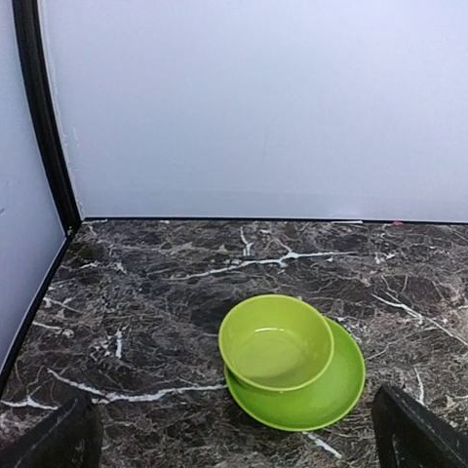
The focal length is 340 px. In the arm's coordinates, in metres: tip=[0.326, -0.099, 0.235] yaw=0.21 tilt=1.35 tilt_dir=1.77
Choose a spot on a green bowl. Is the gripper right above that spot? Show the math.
Green bowl: at (276, 341)
Spot straight below the gripper: below the image
Gap right in the image ≈ 0.053 m
Gap up in the image ≈ 0.172 m
Image right, in the arm's axes = (cos(yaw), sin(yaw)) = (cos(0.21), sin(0.21)) = (0.978, 0.208)
Image up, in the arm's axes = (-sin(yaw), cos(yaw)) = (-0.208, 0.978)
Move = gap right * image right + gap up * image up = 0.053 * (0.978, 0.208) + 0.172 * (-0.208, 0.978) = (0.016, 0.179) m
Goal = tip + move = (0.326, -0.099) + (0.016, 0.179) = (0.342, 0.080) m
Distance to move = sqrt(0.016^2 + 0.179^2) = 0.180 m
Lined up (within 0.02 m)? 0.180 >= 0.02, so no
